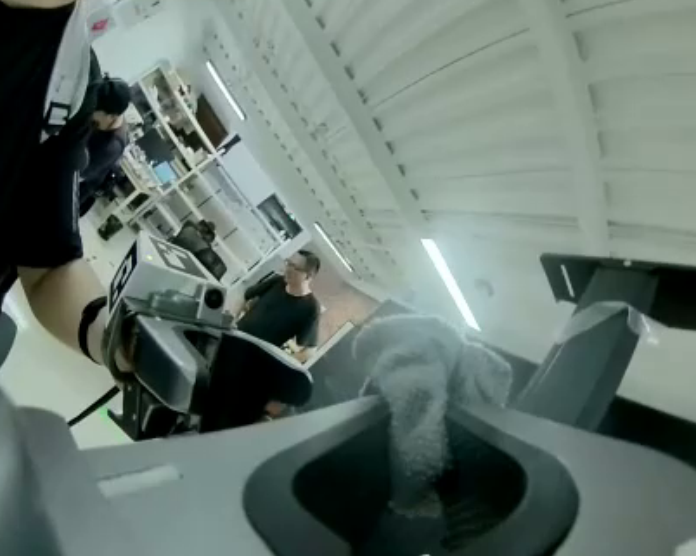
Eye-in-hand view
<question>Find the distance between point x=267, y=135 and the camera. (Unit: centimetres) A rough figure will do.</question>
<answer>463 centimetres.</answer>
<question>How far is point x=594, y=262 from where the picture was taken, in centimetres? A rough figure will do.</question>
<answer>23 centimetres.</answer>
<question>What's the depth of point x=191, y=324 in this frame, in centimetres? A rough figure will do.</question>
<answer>21 centimetres.</answer>
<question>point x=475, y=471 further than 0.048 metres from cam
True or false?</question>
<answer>True.</answer>
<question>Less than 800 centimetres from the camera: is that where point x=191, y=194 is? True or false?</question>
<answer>True.</answer>
